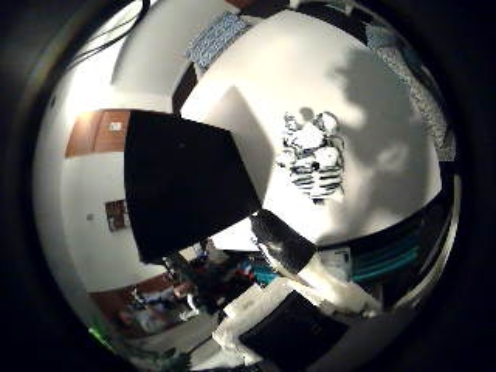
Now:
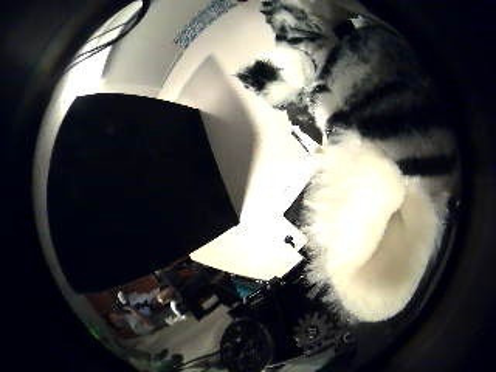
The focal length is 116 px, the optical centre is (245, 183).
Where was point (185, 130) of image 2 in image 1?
[223, 147]
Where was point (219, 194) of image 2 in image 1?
[248, 188]
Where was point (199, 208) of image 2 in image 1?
[238, 196]
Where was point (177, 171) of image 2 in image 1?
[225, 173]
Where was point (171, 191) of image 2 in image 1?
[223, 185]
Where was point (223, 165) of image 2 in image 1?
[249, 170]
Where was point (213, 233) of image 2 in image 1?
[247, 211]
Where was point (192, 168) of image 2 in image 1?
[232, 172]
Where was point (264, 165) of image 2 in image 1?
[276, 169]
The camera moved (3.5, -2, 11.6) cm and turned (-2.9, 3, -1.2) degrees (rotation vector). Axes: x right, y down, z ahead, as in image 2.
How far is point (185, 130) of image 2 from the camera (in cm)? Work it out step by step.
In image 1: (223, 147)
Lens distortion: too large to triangulate
Depth ~ 18.4 cm
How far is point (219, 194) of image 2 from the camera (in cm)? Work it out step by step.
In image 1: (248, 188)
Lens distortion: small
Without the rotation = (248, 188) rotated by (2.9, -3, 1.2) degrees = (242, 182)
Parallax in x = 242 - 219 = 23 px
Pixels from centre = 242 - 245 = -3 px
Depth = (focal length * move right - pixels from centre * move ahead) / parallax = (116 * 3.5 - (-3) * 11.6) / 23 = (406 - (-34.8)) / 23 = 440.8 / 23 = 19.2 cm
